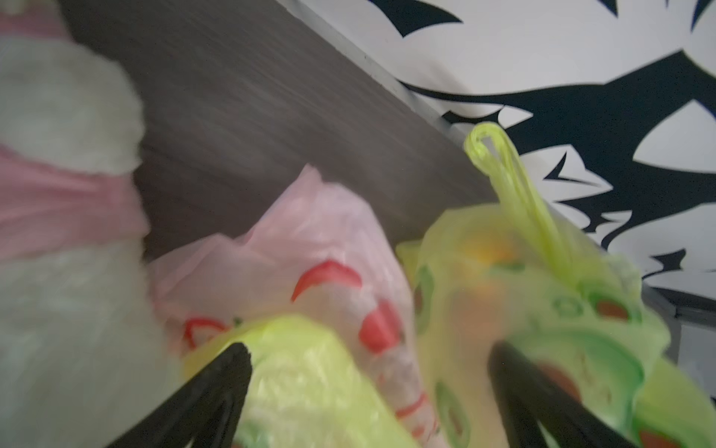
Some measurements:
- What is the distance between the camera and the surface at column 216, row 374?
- 0.077 metres
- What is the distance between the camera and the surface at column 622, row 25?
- 0.182 metres
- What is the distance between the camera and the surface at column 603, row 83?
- 0.220 metres
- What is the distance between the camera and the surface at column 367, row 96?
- 0.270 metres
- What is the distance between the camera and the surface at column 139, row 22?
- 0.190 metres
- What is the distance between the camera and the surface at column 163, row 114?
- 0.192 metres
